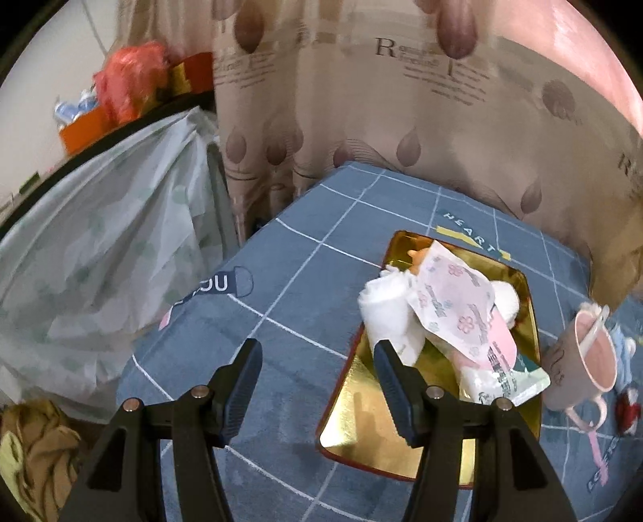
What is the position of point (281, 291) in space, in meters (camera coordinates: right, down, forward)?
(-0.038, 0.016, 0.264)

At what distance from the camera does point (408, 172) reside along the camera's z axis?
0.462 meters

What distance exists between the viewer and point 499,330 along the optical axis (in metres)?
0.166

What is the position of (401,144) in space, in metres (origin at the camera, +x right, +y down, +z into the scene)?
(0.174, -0.269, 0.429)

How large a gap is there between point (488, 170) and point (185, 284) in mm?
767

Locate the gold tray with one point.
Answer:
(362, 418)

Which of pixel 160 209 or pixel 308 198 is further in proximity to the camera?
pixel 160 209

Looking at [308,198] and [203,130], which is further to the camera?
[203,130]

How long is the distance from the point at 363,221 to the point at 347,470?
31.2 cm

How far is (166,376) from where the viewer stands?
18.9 cm

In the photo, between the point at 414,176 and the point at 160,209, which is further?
the point at 160,209

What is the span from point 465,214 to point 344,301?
0.301m

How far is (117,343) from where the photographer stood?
499 millimetres

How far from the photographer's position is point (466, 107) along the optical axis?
0.303 metres

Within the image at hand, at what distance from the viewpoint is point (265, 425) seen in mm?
170

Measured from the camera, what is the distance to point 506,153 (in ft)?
1.044

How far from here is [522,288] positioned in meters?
0.209
